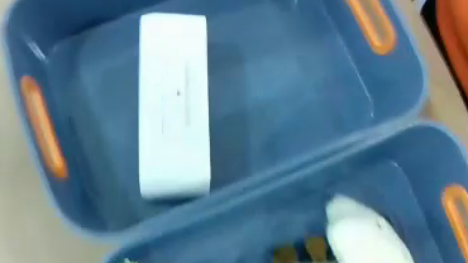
Q: What gripper opening do I need for the white slab at (173, 105) in centimetres?
A: 4.7
Q: How far is the white slab at (173, 105) from where the picture was taken in centimetres?
A: 30.2
